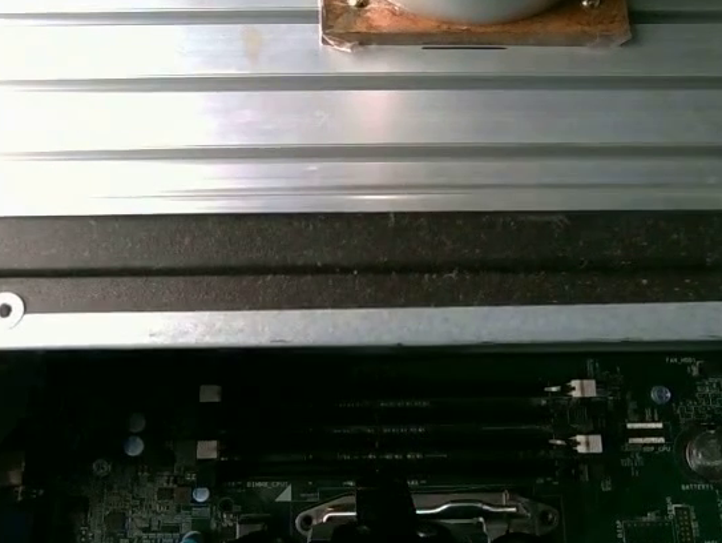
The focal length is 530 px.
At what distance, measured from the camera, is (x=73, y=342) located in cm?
6.9

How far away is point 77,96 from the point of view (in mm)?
263

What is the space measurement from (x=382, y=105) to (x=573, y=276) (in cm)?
21.1

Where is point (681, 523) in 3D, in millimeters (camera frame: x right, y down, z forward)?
(127, 100, 208)

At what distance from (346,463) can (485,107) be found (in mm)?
184

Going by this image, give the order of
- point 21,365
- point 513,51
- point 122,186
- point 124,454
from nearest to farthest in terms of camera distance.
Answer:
point 21,365
point 124,454
point 122,186
point 513,51

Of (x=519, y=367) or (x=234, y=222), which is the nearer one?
(x=234, y=222)

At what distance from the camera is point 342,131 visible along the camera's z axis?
26.3cm

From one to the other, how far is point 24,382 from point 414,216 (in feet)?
0.51

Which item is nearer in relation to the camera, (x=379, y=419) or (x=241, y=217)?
(x=241, y=217)

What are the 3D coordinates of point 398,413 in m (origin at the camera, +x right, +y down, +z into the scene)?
(0.015, 0.057, 0.211)

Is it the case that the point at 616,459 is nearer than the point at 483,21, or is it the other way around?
the point at 616,459

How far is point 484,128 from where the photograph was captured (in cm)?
26.6

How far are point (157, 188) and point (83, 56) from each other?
0.279ft

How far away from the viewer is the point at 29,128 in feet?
0.84

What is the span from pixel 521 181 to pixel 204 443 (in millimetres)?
186

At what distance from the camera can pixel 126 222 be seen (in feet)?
0.23

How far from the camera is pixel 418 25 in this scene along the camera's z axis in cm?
27.0

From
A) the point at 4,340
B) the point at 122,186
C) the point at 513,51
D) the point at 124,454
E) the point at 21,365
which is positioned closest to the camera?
the point at 4,340

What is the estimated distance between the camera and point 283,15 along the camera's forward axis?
0.910ft

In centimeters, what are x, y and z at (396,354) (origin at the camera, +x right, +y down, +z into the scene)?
(1.5, 3.4, 21.8)

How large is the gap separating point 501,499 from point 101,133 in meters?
0.25

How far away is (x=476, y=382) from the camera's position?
21.6 centimetres
